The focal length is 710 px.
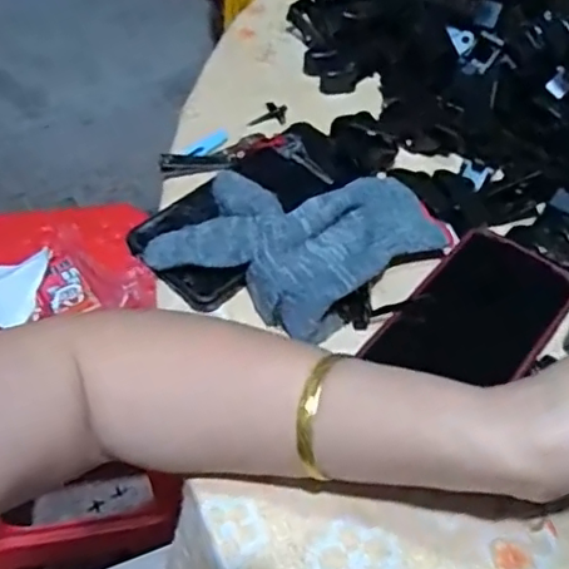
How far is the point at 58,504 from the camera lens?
46.28 inches

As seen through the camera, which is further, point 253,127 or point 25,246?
point 25,246

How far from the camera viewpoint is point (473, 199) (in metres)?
0.477

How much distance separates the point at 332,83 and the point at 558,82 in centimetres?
16.6

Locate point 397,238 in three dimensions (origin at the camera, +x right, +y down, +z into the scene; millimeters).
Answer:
(69, -28, 435)

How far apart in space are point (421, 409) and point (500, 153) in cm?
29.3

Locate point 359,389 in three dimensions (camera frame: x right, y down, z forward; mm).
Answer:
(32, 44, 301)

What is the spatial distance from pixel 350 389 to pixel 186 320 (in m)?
0.089

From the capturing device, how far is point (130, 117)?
5.778 feet

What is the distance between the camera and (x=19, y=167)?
5.649 ft

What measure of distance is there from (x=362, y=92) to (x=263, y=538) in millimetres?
361

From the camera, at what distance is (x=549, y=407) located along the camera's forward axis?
0.857 ft

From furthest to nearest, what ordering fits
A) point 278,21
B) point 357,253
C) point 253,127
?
point 278,21
point 253,127
point 357,253

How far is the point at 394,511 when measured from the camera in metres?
0.348

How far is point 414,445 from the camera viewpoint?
11.12 inches

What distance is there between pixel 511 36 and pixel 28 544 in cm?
85.1

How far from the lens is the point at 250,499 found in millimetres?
349

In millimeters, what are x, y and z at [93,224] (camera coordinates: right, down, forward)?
(-239, -74, 888)

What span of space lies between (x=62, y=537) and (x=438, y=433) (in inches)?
32.08

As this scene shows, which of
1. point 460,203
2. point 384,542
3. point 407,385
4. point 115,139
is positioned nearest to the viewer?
point 407,385

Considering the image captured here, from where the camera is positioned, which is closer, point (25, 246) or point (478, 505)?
point (478, 505)

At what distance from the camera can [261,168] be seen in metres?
0.484

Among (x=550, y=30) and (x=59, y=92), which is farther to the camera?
(x=59, y=92)
